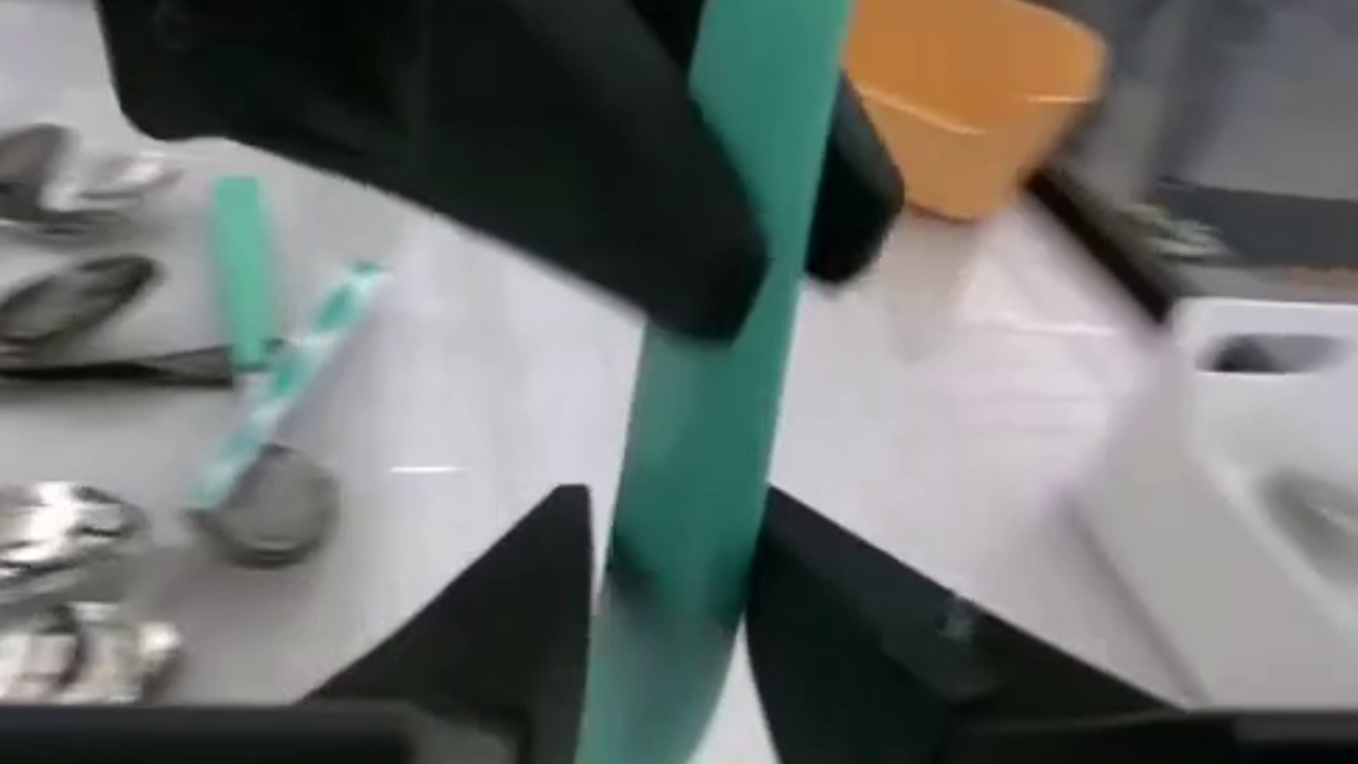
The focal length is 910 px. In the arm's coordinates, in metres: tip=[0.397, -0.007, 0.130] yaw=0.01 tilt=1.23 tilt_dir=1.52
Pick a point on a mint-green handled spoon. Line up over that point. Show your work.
Mint-green handled spoon: at (29, 538)
Spot straight below the gripper: (659, 517)
Offset right in the picture ~ -0.126 m
Offset up in the picture ~ 0.067 m (measured parallel to the ground, though from here the point appears below the landing spot)
Picture right, in the arm's axes = (cos(yaw), sin(yaw)) = (cos(0.01), sin(0.01)) = (1.000, 0.010)
Picture up, in the arm's axes = (-sin(yaw), cos(yaw)) = (-0.010, 1.000)
Move = offset right * picture right + offset up * picture up = -0.126 * (1.000, 0.010) + 0.067 * (-0.010, 1.000) = (-0.127, 0.066) m
Target = tip + move = (0.397, -0.007) + (-0.127, 0.066) = (0.270, 0.059) m
Length of the move = sqrt((-0.127)**2 + 0.066**2) = 0.143 m
Lined up to begin with (within 0.02 m)? 0.143 >= 0.02, so no
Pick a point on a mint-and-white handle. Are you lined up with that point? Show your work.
Mint-and-white handle: at (303, 356)
Spot straight below the gripper: (659, 517)
Offset right in the picture ~ -0.078 m
Offset up in the picture ~ 0.148 m
Picture right, in the arm's axes = (cos(yaw), sin(yaw)) = (cos(0.01), sin(0.01)) = (1.000, 0.010)
Picture up, in the arm's axes = (-sin(yaw), cos(yaw)) = (-0.010, 1.000)
Move = offset right * picture right + offset up * picture up = -0.078 * (1.000, 0.010) + 0.148 * (-0.010, 1.000) = (-0.079, 0.147) m
Target = tip + move = (0.397, -0.007) + (-0.079, 0.147) = (0.318, 0.140) m
Length of the move = sqrt((-0.079)**2 + 0.147**2) = 0.167 m
Lined up (within 0.02 m)? 0.167 >= 0.02, so no
